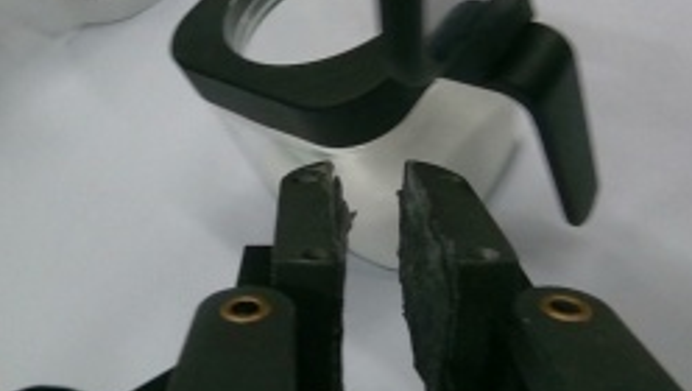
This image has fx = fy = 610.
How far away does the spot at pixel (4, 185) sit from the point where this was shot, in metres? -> Roughly 0.284 metres from the viewpoint.
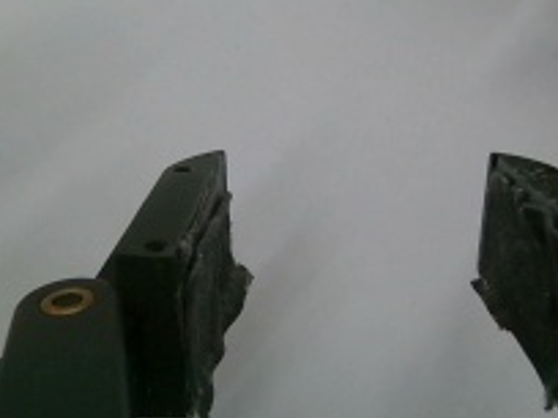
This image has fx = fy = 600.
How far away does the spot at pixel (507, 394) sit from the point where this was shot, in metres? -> Roughly 0.150 metres from the viewpoint.
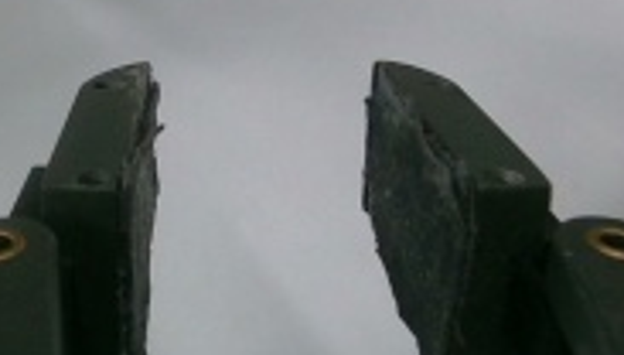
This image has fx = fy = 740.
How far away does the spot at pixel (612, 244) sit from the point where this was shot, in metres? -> Roughly 0.077 metres from the viewpoint.
